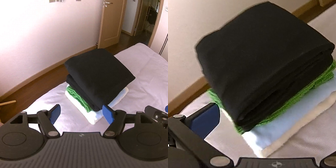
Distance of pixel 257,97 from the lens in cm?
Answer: 31.0 cm, roughly.
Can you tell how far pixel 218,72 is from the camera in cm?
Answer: Maybe 37.0 cm.
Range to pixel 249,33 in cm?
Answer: Pixel 249,33 sits about 39.9 cm away.
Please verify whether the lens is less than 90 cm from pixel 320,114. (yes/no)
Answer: yes
